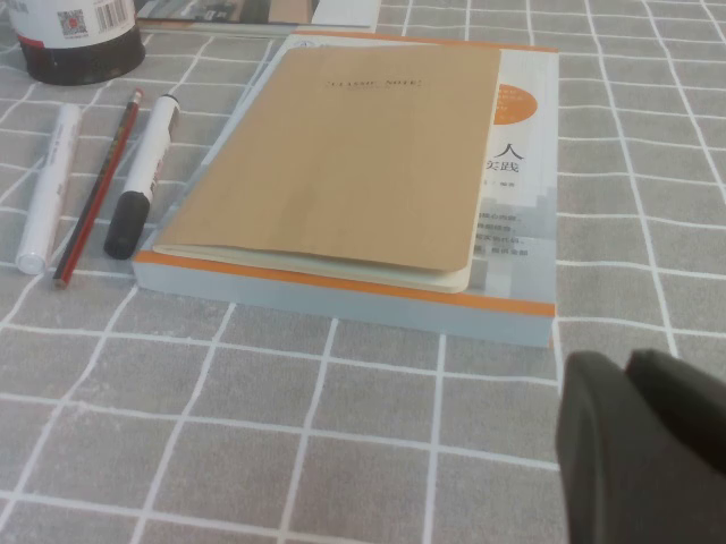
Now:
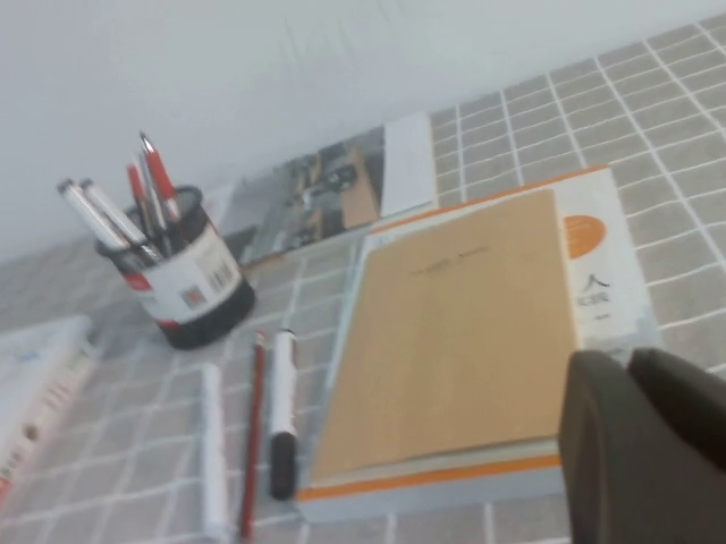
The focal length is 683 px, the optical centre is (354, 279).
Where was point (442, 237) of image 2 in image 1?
[373, 58]
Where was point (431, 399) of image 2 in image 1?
[313, 204]
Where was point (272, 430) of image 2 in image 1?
[125, 188]
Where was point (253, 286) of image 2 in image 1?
[144, 43]
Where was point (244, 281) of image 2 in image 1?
[136, 32]
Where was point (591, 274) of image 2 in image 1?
[509, 144]
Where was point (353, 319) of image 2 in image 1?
[251, 105]
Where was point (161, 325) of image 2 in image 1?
[24, 43]
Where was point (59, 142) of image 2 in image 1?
out of view
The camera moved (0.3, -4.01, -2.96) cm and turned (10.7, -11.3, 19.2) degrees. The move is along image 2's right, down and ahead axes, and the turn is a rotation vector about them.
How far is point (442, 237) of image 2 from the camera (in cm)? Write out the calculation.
Same point in image 1: (373, 58)
Lens distortion: small
Corrected for the turn = (373, 58) rotated by (-10.7, 11.3, -19.2) degrees = (453, 172)
Shift in y = 172 − 237 = -65 px
Pixels from centre = 172 − 279 = -107 px
Depth = (focal length × move down − pixels from centre × move ahead) ÷ shift = (683 × (-4.01) − (-107) × (-2.96)) ÷ (-65) = (-2738.83 − 316.72) ÷ (-65) = -3055.55 ÷ (-65) = 47.0 cm
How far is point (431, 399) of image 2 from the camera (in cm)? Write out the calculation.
Same point in image 1: (313, 204)
Lens distortion: small
Corrected for the turn = (313, 204) rotated by (-10.7, 11.3, -19.2) degrees = (445, 325)
Shift in y = 325 − 399 = -74 px
Pixels from centre = 325 − 279 = 46 px
Depth = (focal length × move down − pixels from centre × move ahead) ÷ shift = (683 × (-4.01) − 46 × (-2.96)) ÷ (-74) = (-2738.83 − (-136.16)) ÷ (-74) = -2602.67 ÷ (-74) = 35.2 cm
